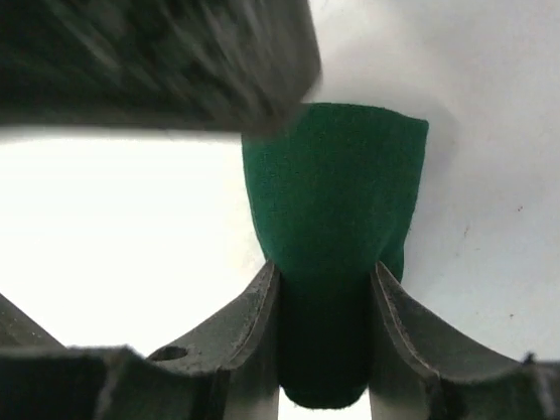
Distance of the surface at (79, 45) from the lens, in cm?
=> 4.1 centimetres
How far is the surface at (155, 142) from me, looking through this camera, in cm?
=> 16.7 centimetres
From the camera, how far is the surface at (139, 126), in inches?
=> 2.0 inches
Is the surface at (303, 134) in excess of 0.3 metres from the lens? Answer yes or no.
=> no
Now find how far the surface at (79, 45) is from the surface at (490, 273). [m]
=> 0.160 metres
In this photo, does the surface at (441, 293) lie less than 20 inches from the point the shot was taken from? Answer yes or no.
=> yes
